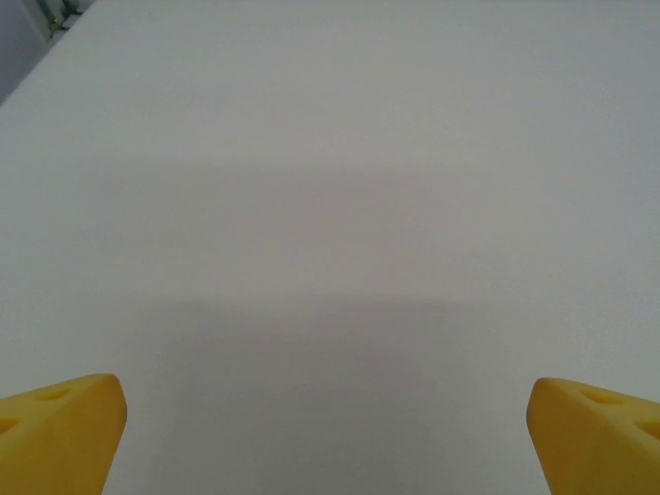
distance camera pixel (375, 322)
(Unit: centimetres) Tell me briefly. Pixel (375, 322) lies at roughly 18.0 centimetres from the camera.
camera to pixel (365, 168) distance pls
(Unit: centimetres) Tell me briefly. Pixel (365, 168) has a depth from the camera of 23.8 centimetres.
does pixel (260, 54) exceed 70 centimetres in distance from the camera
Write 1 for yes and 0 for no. 0
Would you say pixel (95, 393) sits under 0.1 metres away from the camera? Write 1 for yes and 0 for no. 1
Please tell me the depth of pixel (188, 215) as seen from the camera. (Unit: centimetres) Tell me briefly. The depth of pixel (188, 215) is 21.9 centimetres.
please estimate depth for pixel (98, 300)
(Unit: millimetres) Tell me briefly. Pixel (98, 300) has a depth from the camera of 189 millimetres.
